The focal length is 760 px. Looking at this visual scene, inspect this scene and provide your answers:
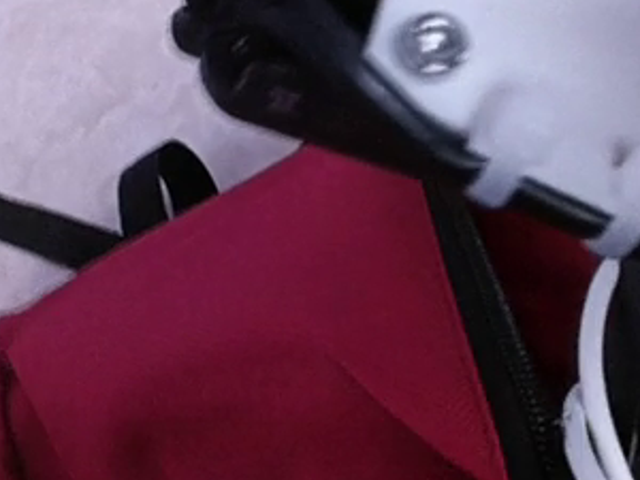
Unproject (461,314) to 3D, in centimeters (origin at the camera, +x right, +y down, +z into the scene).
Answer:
(2.8, 1.5, 14.9)

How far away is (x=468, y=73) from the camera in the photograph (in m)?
0.071

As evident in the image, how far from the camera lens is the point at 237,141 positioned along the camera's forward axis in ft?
1.248

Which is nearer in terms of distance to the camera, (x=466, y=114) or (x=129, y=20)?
(x=466, y=114)

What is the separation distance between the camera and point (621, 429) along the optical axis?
10.6cm

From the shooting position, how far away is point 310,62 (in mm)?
78

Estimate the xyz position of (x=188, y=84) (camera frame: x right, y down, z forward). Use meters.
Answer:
(-0.073, -0.083, 0.401)

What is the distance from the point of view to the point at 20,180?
0.377 m

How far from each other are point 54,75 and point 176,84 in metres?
0.076

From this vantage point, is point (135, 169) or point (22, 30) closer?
point (135, 169)

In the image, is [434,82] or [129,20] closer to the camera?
[434,82]

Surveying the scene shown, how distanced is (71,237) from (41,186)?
3.8cm

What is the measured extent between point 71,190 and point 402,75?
33.0 cm

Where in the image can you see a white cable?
(592, 446)

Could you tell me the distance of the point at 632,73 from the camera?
74mm

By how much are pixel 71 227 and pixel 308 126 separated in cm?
29.8

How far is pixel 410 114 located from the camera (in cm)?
7.1

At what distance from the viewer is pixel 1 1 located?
0.447 metres
